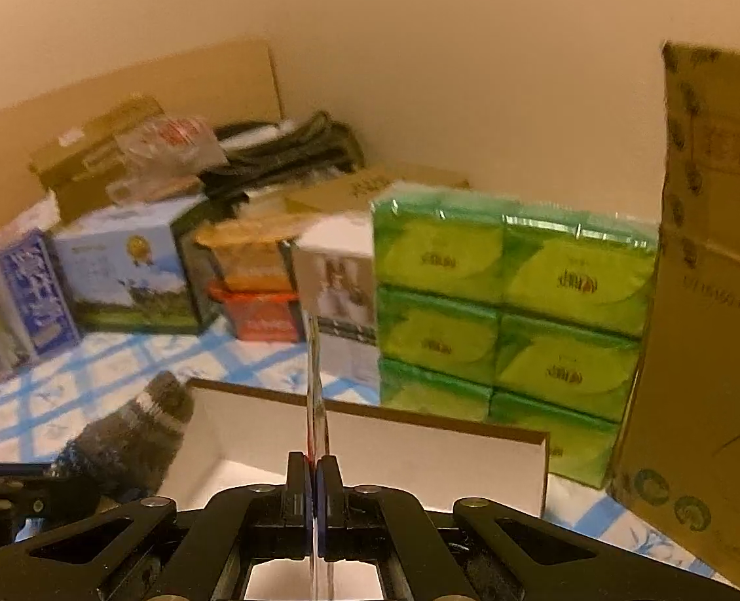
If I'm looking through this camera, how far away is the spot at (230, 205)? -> Approximately 1184 millimeters.
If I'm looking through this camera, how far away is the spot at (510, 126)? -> Approximately 998 millimeters.
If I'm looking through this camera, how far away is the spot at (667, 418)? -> Approximately 339 millimeters.
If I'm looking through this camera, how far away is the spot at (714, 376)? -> Approximately 290 millimeters.
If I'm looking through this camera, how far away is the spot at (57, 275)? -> Approximately 755 millimeters.
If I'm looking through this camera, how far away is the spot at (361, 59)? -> Approximately 1276 millimeters.
